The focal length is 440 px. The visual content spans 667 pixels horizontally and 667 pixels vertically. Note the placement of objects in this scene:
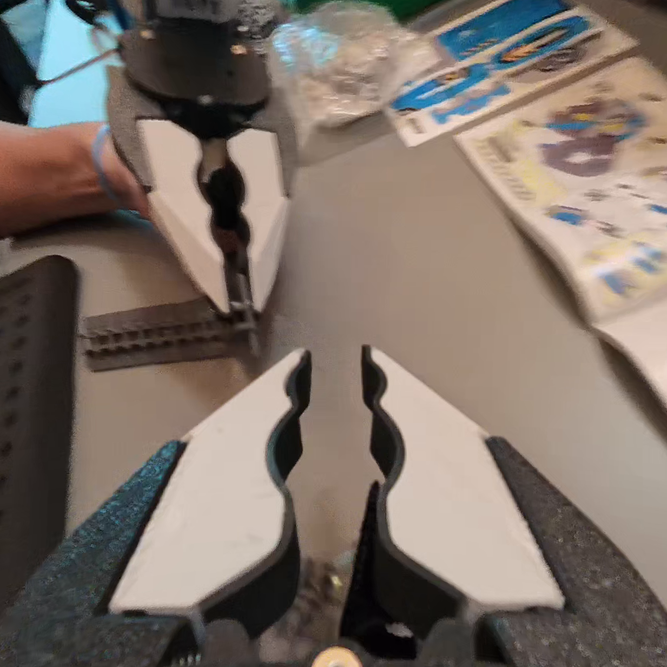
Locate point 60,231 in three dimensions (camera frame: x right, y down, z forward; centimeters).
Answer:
(-24.8, -8.8, 42.1)

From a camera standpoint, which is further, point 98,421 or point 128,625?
point 98,421

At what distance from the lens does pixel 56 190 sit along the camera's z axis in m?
0.378

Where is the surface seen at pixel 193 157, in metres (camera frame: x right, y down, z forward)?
(-0.066, -0.080, 0.223)

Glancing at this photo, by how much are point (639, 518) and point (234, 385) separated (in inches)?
8.63

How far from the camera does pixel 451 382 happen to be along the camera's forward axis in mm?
231

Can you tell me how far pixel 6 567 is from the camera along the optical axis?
8.57 inches

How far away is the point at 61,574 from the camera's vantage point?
63mm

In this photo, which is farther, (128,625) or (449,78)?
(449,78)

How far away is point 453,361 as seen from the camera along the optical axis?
0.239 m

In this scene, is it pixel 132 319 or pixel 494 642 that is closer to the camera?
pixel 494 642

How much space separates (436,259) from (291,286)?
0.096 metres

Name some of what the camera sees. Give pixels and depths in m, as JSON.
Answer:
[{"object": "plastic bag", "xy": [339, 51], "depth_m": 0.355}, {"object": "assembled track strip", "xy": [159, 332], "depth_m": 0.304}]

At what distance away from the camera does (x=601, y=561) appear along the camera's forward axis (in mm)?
63

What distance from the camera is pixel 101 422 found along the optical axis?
0.284 metres

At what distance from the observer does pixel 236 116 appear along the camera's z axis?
24.4 cm

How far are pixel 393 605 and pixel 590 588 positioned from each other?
0.102ft

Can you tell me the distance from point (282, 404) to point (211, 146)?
19.8 cm
